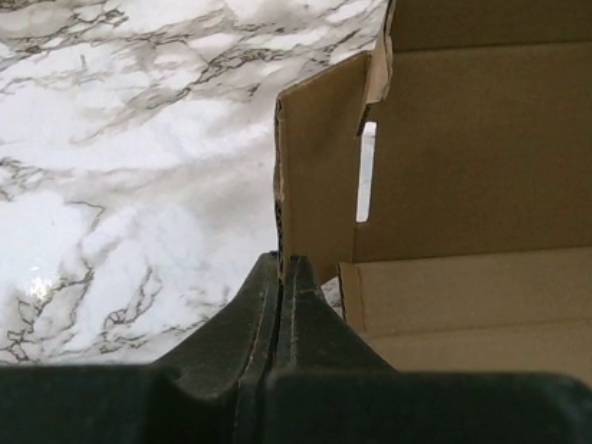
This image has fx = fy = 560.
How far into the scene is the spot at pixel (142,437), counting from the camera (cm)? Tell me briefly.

Relative to the camera, the spot at pixel (142,437) sits at a depth of 3.6 centimeters.

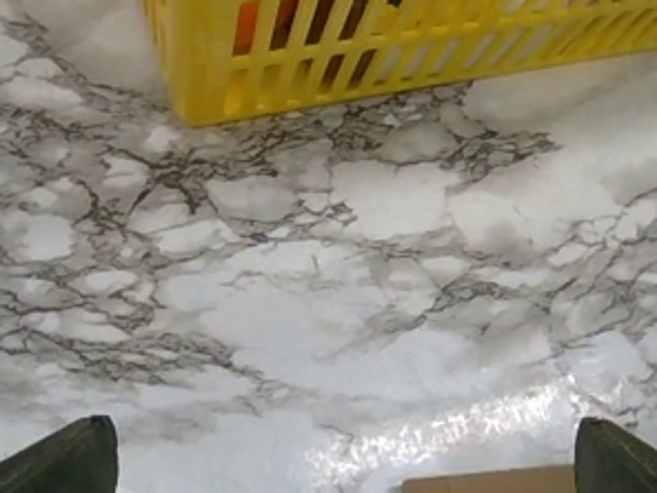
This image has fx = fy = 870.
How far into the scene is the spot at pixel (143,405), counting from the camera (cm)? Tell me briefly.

Relative to the camera, the spot at pixel (143,405) sits at a depth of 35.6 centimeters.

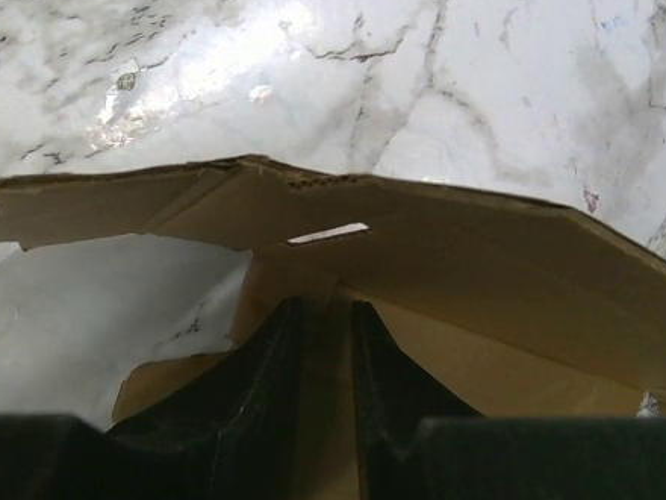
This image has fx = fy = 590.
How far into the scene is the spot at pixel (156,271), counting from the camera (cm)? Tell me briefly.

Relative to the camera, the spot at pixel (156,271) sits at a depth of 14.2 centimeters.

